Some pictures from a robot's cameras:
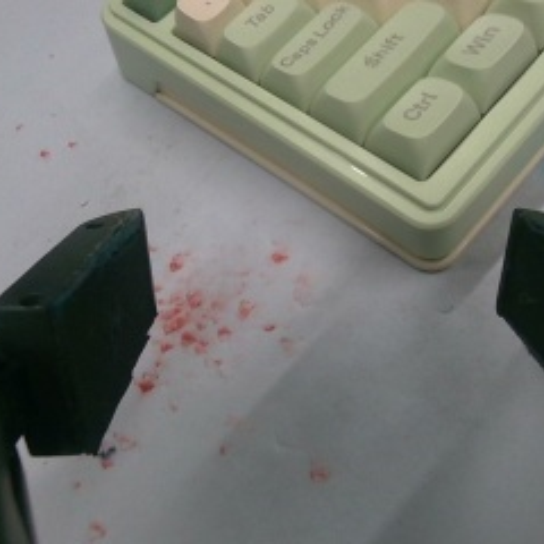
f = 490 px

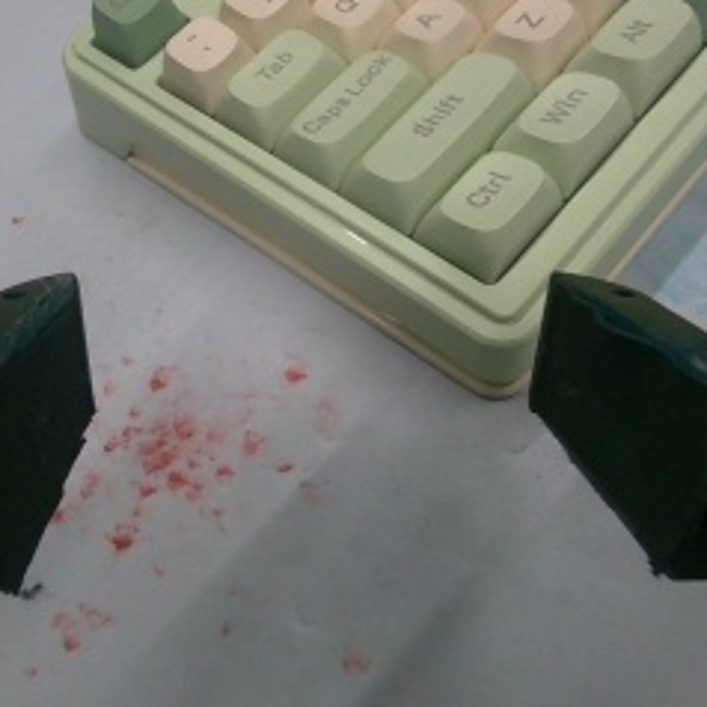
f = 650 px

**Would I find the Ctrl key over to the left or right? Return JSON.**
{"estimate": "right"}

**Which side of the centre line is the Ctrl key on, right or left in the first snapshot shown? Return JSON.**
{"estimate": "right"}

